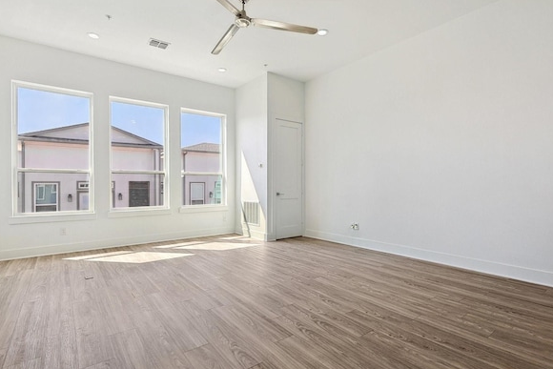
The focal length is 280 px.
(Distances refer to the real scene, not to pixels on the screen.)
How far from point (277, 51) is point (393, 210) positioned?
316 centimetres

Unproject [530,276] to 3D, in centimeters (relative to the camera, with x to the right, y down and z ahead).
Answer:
(285, 104, 305)

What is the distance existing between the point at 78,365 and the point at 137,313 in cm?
71

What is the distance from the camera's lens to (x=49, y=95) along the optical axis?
461cm

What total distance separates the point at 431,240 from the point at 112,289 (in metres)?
4.06

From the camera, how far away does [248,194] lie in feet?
19.7

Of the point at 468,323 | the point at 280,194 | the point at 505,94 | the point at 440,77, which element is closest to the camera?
the point at 468,323

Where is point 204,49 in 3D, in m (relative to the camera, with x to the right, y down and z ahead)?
(-1.14, -2.16, 4.51)

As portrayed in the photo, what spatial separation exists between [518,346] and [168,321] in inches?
100

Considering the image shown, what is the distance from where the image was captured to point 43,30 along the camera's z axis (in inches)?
158

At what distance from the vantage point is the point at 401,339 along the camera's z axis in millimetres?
1944

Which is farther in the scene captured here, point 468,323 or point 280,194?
point 280,194

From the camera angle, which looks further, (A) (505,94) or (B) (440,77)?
(B) (440,77)

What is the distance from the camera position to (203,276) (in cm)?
341

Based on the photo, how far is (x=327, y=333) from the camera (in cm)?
204

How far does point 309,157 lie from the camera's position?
590 centimetres

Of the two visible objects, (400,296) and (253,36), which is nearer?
(400,296)

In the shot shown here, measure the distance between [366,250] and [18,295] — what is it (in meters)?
4.46

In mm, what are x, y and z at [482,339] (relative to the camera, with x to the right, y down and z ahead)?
(1463, 1101, 1931)

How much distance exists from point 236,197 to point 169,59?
9.89 ft

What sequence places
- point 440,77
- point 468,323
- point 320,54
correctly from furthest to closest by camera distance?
point 320,54 → point 440,77 → point 468,323

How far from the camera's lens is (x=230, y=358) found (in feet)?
5.79

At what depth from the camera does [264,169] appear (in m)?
5.55
